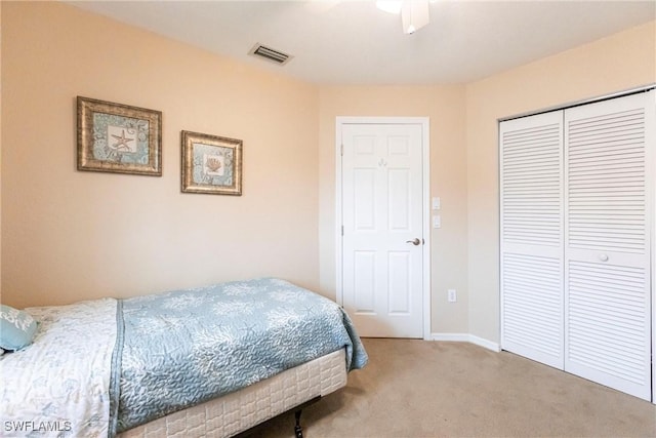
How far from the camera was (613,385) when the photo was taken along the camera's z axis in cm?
202

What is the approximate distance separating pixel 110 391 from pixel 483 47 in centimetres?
282

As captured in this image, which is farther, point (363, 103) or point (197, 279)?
point (363, 103)

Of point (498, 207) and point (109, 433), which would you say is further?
point (498, 207)

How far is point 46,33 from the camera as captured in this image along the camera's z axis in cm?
166

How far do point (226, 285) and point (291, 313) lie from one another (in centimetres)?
71

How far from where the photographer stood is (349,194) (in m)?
2.88

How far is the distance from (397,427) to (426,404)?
0.30 metres

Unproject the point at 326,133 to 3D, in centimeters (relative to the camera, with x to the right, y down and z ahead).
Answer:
(-1, -81, 289)

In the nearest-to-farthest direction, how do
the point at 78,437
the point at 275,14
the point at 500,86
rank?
1. the point at 78,437
2. the point at 275,14
3. the point at 500,86

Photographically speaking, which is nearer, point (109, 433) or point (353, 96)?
point (109, 433)

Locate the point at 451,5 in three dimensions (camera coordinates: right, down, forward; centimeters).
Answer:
(70, -121, 171)

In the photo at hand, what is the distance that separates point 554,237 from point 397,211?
1.22 metres

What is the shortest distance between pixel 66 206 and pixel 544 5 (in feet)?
9.62

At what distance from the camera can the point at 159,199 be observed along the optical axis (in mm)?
2031

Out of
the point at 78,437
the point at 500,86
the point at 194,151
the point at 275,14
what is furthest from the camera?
the point at 500,86

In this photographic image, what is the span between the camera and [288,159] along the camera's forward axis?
8.89 feet

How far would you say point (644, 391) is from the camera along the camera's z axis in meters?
1.90

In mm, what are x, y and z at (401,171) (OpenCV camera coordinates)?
(690, -444, 2848)

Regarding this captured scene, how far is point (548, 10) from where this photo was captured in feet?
5.74

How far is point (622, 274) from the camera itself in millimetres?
1993

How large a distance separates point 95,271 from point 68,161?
0.65 meters

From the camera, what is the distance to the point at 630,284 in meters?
1.96
